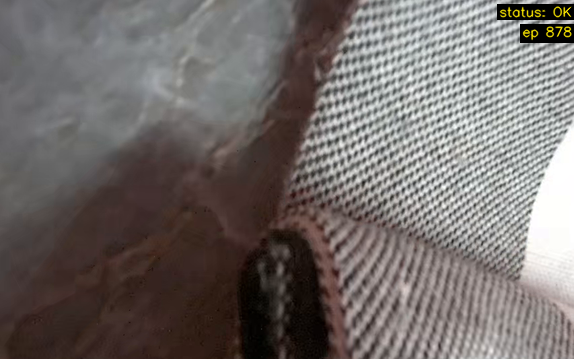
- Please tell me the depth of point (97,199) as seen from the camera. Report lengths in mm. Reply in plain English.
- Roughly 80 mm.
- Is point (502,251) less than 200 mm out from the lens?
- Yes
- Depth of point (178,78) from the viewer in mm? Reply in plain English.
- 83 mm, roughly.
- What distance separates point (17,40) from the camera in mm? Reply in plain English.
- Estimated at 73 mm.
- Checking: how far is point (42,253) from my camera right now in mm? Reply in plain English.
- Depth: 77 mm.
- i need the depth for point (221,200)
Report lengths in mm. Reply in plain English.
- About 89 mm from the camera.
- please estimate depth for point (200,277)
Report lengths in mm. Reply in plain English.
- About 89 mm from the camera.
